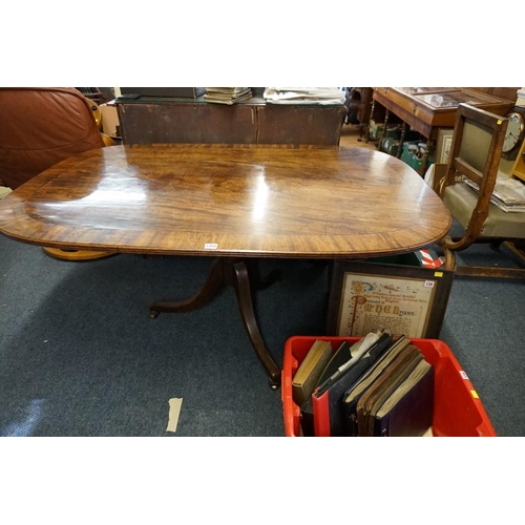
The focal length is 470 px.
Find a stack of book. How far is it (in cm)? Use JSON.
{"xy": [365, 389], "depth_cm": 102.4}
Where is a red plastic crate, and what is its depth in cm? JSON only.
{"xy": [445, 395], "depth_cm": 110.4}
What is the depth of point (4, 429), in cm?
115.4
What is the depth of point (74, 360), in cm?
133.6
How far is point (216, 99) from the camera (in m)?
1.52
